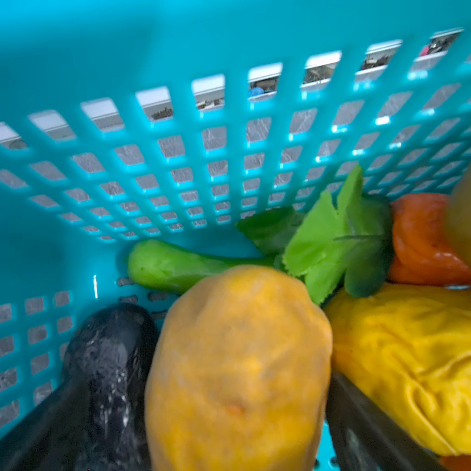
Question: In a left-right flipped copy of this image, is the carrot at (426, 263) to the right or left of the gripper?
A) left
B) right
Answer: A

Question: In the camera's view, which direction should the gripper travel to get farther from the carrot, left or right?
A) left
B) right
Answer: A

